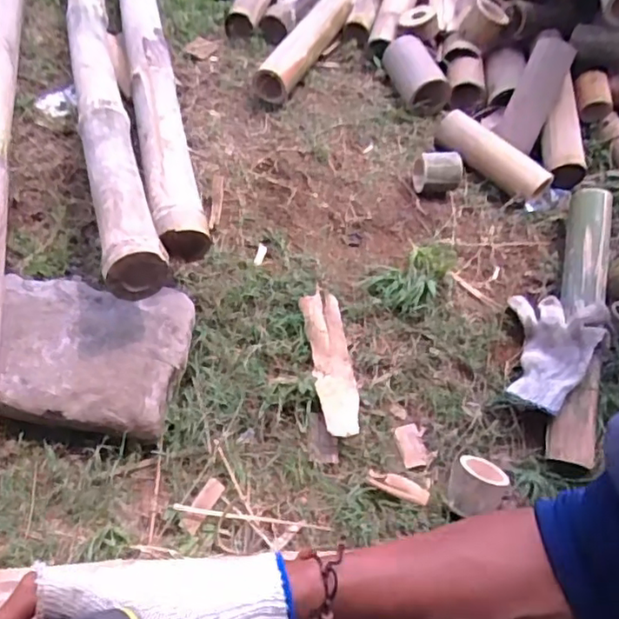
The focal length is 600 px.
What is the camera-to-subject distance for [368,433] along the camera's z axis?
798 millimetres

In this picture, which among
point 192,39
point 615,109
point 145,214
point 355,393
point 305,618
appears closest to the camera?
point 305,618

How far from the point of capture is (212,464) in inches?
29.28

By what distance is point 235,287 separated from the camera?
0.834 metres

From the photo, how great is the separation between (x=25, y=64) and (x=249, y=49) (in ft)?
1.369

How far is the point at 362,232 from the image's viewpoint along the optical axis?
0.924m

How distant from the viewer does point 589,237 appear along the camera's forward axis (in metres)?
0.891

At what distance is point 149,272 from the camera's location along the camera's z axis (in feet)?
2.164

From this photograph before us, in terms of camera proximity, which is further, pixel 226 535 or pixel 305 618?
pixel 226 535

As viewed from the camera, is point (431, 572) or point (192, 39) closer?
point (431, 572)

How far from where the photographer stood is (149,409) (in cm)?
70.4

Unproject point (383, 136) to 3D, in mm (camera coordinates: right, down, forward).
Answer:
(126, -294, 1039)

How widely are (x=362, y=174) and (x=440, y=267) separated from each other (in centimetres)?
20.5

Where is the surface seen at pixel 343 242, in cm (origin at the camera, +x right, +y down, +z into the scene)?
(5.1, -10.2, 91.5)

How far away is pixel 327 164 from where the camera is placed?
98.2 cm

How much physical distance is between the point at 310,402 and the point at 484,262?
0.354 m

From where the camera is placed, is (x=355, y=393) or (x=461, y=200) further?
(x=461, y=200)

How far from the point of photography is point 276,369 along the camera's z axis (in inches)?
31.92

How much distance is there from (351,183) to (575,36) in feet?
1.520

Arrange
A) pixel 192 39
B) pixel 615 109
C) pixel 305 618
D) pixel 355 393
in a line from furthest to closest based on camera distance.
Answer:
pixel 192 39
pixel 615 109
pixel 355 393
pixel 305 618

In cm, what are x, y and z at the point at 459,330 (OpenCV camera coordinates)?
(20.8, 3.0, 85.7)

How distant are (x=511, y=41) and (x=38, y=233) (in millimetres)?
881

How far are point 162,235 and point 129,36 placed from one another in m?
0.532
